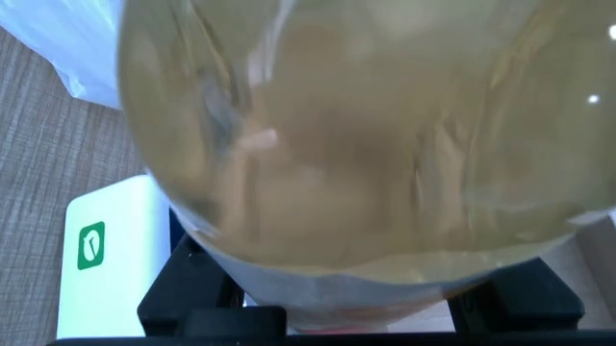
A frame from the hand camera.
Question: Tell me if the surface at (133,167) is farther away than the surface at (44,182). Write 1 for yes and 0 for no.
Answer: 1

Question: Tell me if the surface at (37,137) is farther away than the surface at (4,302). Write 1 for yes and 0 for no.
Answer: 1

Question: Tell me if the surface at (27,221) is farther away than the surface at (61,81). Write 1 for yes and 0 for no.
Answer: 0

